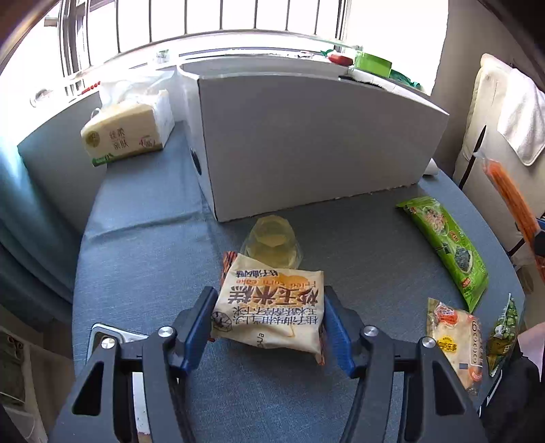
Measured from the camera, the green packet seen at (446, 245) is 15.9 centimetres away.
Measured from the camera, the surface at (321, 259) is 16.2 centimetres away.
Measured from the camera, the tissue pack seen at (125, 133) is 21.8 centimetres away.
Measured from the camera, the desk seen at (146, 258) is 15.2 centimetres away.
